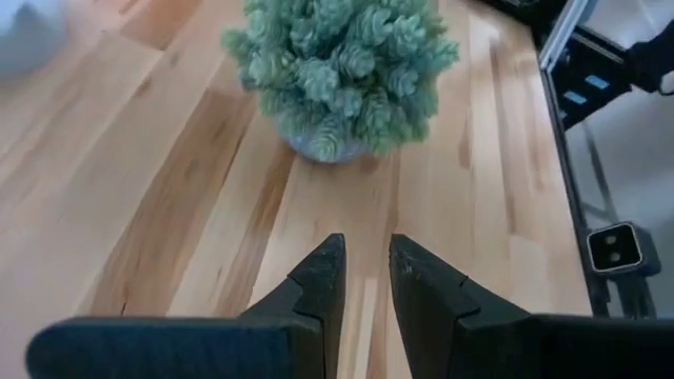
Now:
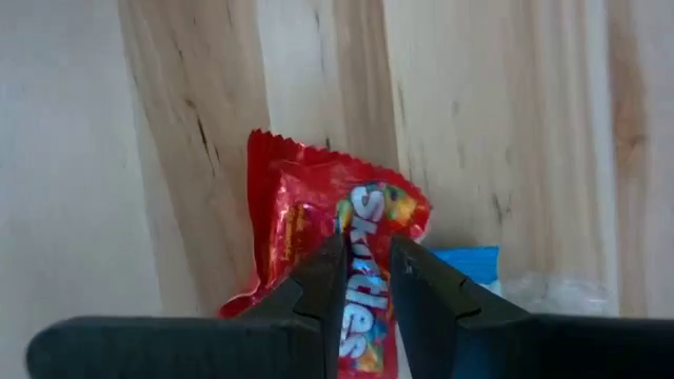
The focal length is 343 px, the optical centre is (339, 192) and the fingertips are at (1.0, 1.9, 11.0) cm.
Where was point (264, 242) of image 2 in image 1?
out of view
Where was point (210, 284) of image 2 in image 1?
out of view
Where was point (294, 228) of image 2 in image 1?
out of view
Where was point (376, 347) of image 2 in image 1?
out of view
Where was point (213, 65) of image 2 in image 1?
[153, 274]
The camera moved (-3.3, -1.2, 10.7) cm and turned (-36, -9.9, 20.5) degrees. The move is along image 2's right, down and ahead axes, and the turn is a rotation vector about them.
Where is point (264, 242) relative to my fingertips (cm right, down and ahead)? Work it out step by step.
Match in image 1: out of view, so can't triangulate
Depth by eye ≈ 10.6 cm
Right of the camera = (x − centre x) × depth / focal length = (264 − 339) × 10.6 / 343 = -2.3 cm
Down from the camera = (y − centre y) × depth / focal length = (242 − 192) × 10.6 / 343 = 1.5 cm
Offset = (right, down, depth) − fingertips = (-2.3, 1.5, 10.6) − (1.0, 1.9, 11.0) = (-3.3, -0.4, -0.4) cm
Is that point where the fingertips would close? maybe
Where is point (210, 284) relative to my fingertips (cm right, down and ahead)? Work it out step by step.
Match in image 1: out of view, so can't triangulate
Depth by eye ≈ 11.6 cm
Right of the camera = (x − centre x) × depth / focal length = (210 − 339) × 11.6 / 343 = -4.4 cm
Down from the camera = (y − centre y) × depth / focal length = (284 − 192) × 11.6 / 343 = 3.1 cm
Offset = (right, down, depth) − fingertips = (-4.4, 3.1, 11.6) − (1.0, 1.9, 11.0) = (-5.4, 1.2, 0.6) cm
Is that point where the fingertips would close? no
